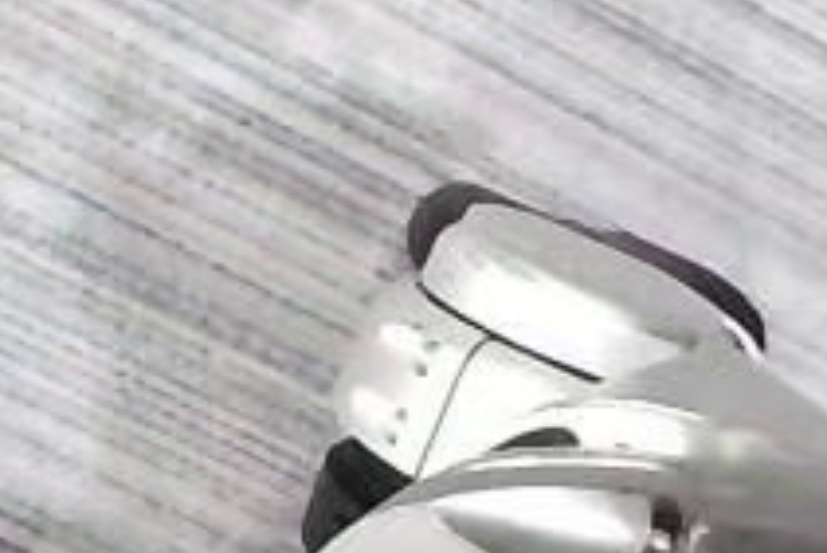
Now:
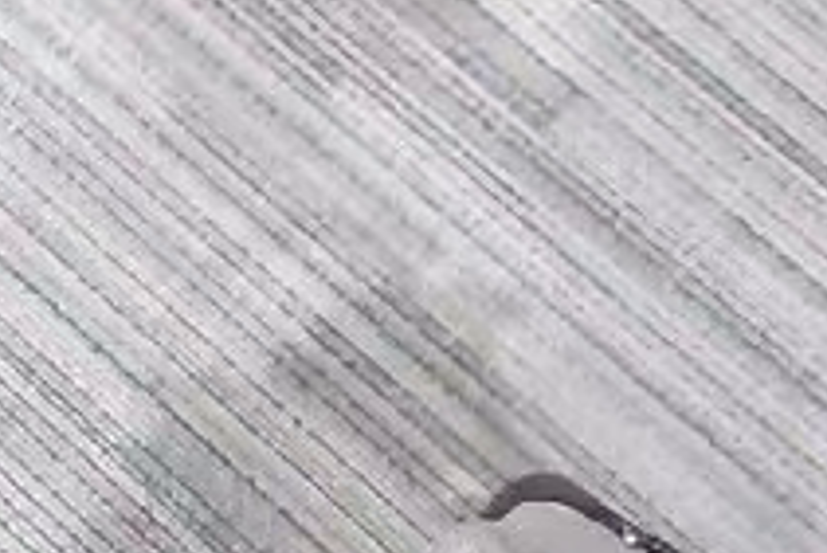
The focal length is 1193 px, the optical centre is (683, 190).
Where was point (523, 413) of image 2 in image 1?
[421, 135]
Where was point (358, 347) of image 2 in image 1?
[248, 104]
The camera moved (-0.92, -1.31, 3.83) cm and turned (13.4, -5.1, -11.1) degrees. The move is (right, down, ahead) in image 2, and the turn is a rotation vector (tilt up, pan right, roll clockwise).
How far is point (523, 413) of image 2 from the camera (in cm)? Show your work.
Same point in image 1: (421, 135)
Lens distortion: small
With the camera's turn undone = (421, 135) rotated by (-13.4, 5.1, 11.1) degrees = (516, 374)
Parallax in y = 374 − 413 = -39 px
Pixels from centre = 374 − 190 = 184 px
Depth = (focal length × move down − pixels from centre × move ahead) ÷ parallax = (1193 × (-1.31) − 184 × 3.83) ÷ (-39) = (-1562.83 − 704.72) ÷ (-39) = -2267.55 ÷ (-39) = 58.1 cm
